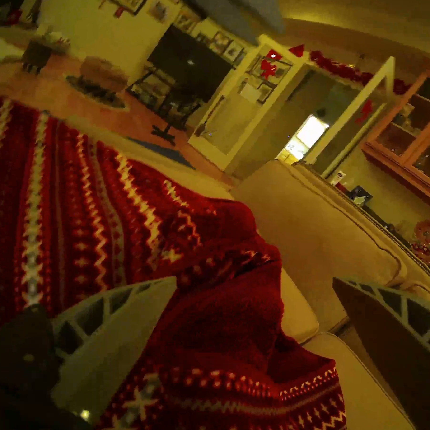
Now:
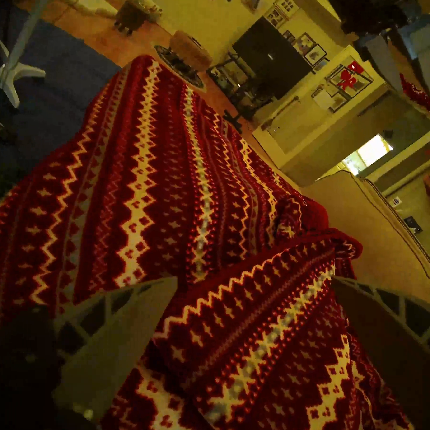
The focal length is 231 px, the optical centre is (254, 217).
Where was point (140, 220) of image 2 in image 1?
out of view
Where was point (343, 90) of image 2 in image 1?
[266, 80]
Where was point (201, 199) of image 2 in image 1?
[24, 254]
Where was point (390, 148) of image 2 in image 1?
[327, 125]
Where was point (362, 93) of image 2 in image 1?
[285, 78]
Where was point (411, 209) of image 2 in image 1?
[355, 179]
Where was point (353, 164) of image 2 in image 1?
[296, 149]
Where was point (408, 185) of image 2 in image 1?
[348, 156]
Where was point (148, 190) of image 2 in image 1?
out of view
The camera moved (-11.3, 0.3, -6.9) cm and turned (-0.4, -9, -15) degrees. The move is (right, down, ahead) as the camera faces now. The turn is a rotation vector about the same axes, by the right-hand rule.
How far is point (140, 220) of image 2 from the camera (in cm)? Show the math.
In image 1: out of view, so can't triangulate
Depth ~ 21.0 cm
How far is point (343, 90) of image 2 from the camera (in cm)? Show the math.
In image 1: (266, 80)
Lens distortion: too large to triangulate
Depth ~ 332.8 cm
